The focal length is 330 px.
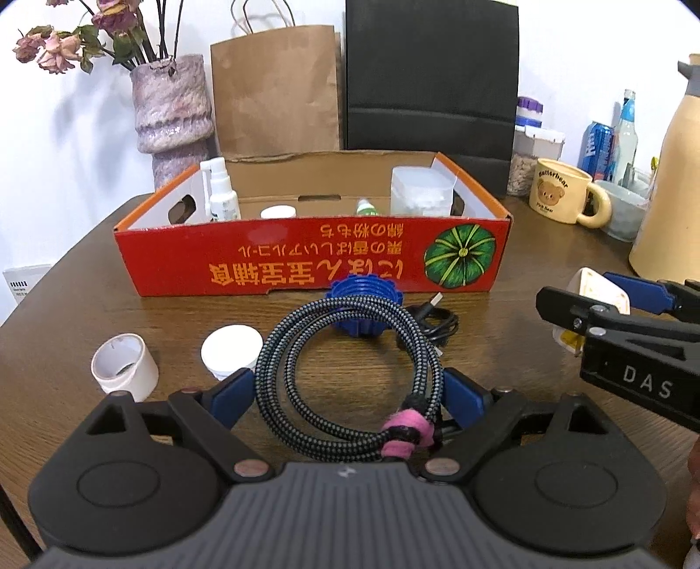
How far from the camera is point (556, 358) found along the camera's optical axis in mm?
205

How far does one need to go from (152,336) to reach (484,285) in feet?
0.92

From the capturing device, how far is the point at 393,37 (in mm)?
344

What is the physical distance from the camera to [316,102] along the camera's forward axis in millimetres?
434

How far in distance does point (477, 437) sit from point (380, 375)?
0.13 m

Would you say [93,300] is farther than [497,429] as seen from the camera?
Yes

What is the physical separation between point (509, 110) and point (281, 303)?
16.90 inches

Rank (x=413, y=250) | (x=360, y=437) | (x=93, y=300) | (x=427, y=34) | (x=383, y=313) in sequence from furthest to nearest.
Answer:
(x=427, y=34) > (x=93, y=300) > (x=413, y=250) > (x=383, y=313) > (x=360, y=437)

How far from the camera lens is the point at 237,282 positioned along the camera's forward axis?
10.16 inches

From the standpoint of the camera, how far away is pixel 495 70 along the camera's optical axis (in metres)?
0.36

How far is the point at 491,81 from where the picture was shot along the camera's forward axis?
369 millimetres

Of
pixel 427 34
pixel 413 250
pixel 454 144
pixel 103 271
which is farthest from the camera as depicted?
pixel 454 144

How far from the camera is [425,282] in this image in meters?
0.26

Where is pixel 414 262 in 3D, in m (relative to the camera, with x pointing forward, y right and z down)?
(0.249, 0.052, -0.023)

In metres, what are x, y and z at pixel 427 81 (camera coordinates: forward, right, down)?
(0.380, 0.111, -0.297)

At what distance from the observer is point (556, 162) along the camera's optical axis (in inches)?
17.07

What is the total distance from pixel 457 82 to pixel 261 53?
0.30m

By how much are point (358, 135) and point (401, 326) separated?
0.36 meters

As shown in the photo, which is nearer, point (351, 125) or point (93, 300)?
point (93, 300)

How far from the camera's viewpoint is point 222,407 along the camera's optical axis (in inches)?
4.32

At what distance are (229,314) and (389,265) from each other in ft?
0.43

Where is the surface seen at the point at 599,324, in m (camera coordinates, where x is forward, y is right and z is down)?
(0.107, 0.106, 0.013)
